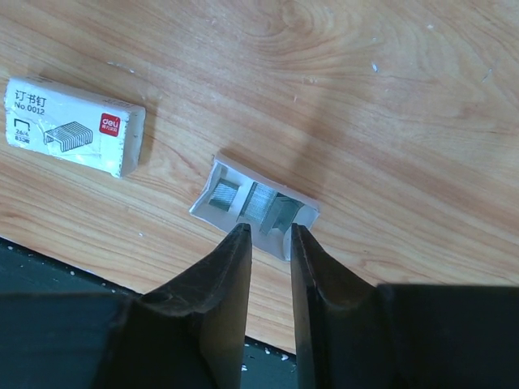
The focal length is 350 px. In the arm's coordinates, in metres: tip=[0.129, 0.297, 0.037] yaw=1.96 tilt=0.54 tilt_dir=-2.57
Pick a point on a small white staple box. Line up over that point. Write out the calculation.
Small white staple box: at (75, 125)
Spot straight below the gripper: (263, 214)
Error right in the image ≈ -0.078 m
Error up in the image ≈ 0.045 m
Image right, in the arm's axes = (cos(yaw), sin(yaw)) = (cos(1.96), sin(1.96)) = (-0.379, 0.925)
Image up, in the arm's axes = (-sin(yaw), cos(yaw)) = (-0.925, -0.379)
Move = error right × image right + error up × image up = -0.078 × (-0.379, 0.925) + 0.045 × (-0.925, -0.379) = (-0.012, -0.089) m
Goal = tip + move = (0.129, 0.297) + (-0.012, -0.089) = (0.117, 0.208) m
Distance to move = √((-0.012)² + (-0.089)²) = 0.090 m
Lined up to begin with (within 0.02 m)? 0.090 ≥ 0.02, so no
